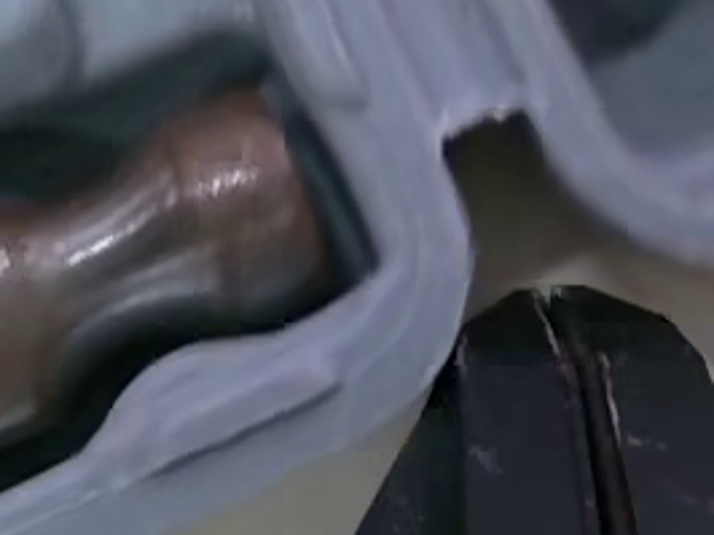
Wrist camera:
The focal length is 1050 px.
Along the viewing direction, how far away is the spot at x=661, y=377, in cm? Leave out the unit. 8.0
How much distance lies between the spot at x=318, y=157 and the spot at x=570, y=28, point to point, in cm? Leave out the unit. 2.6
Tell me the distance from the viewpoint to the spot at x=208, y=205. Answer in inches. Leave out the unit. 3.4
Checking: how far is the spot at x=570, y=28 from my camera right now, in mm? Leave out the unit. 93
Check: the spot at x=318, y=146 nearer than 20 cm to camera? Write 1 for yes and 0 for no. 1
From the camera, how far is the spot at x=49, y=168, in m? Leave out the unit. 0.094
